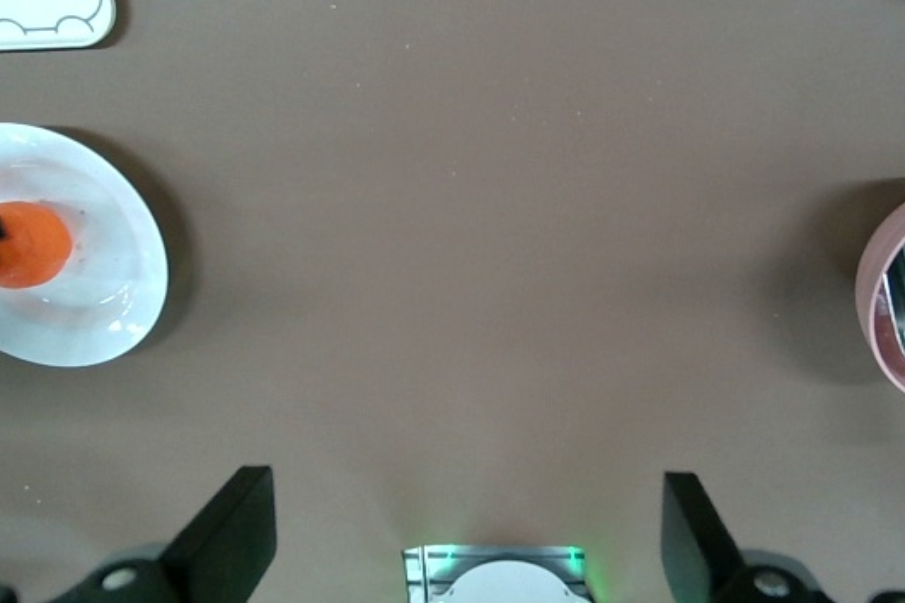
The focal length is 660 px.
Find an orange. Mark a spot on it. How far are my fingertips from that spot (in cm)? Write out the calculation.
Where the fingertips would meet: at (474, 486), depth ≈ 16.4 cm
Orange: at (28, 247), depth ≈ 54.4 cm
Ahead = object depth - fingertip depth = 54.4 - 16.4 = 38.0 cm
Right of the fingertips ≈ -39.7 cm
Down from the fingertips ≈ -5.8 cm
Distance = sqrt(ahead^2 + right^2 + down^2) = sqrt(38.0^2 + (-39.7)^2 + (-5.8)^2) = 55.3 cm
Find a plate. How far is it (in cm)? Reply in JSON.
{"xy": [96, 304], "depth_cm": 61.4}
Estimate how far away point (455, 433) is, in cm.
66.3
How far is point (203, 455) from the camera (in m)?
0.680
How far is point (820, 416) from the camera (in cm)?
64.6
